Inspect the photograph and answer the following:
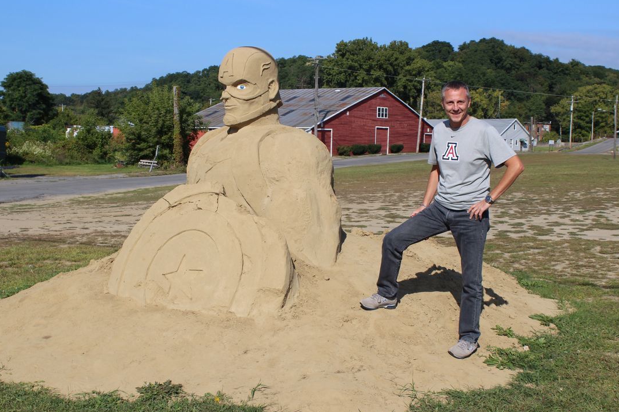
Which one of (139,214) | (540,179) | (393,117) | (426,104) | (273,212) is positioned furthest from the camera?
(426,104)

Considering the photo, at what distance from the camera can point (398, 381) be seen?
15.0 feet

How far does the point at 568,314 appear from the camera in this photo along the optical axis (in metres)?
6.40

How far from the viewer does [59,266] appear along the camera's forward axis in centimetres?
902

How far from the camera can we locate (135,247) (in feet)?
19.0

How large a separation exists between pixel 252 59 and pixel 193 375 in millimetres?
2962

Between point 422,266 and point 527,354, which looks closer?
point 527,354

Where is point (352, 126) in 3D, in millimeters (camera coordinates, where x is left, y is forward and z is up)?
(-3104, 48161, 5717)

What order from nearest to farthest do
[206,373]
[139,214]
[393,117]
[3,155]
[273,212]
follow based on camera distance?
[206,373] → [273,212] → [139,214] → [3,155] → [393,117]

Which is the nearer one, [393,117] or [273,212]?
[273,212]

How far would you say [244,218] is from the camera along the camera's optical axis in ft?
18.4

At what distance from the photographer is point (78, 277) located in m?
6.25

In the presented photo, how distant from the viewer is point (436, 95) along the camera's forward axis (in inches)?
2732

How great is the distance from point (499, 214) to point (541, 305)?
9.04 m

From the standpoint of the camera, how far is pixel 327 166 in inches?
246

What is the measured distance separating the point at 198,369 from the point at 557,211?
13.2 m

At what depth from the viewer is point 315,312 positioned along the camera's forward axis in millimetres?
5379

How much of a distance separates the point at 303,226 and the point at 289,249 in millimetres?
238

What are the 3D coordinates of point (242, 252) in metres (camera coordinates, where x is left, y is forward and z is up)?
(0.55, 5.44, -0.38)

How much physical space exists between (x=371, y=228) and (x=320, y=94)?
40030 mm

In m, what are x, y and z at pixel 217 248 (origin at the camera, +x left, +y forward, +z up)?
(0.76, 5.47, -0.35)

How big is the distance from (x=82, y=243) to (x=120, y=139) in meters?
31.0

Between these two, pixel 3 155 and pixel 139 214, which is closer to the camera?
pixel 139 214
